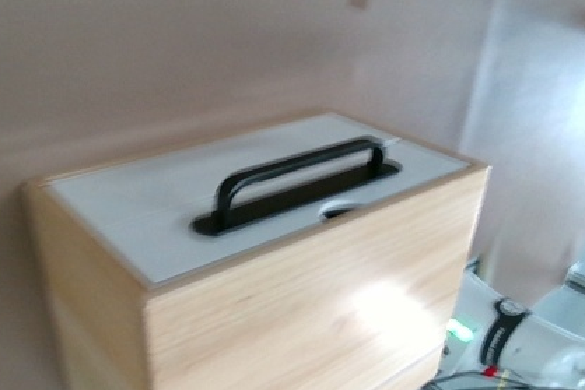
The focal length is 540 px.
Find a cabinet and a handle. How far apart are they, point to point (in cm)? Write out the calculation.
Cabinet: at (304, 330), depth ≈ 41.0 cm
Handle: at (297, 179), depth ≈ 43.4 cm
Gap in the image plane ≈ 11.7 cm
Depth gap = 43.4 − 41.0 = 2.4 cm
Straight-line distance = √(gap in the image plane² + depth gap²) = √(11.7² + 2.4²) = 11.9 cm
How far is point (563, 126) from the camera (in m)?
1.041
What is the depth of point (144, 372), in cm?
33.3
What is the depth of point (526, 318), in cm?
89.7
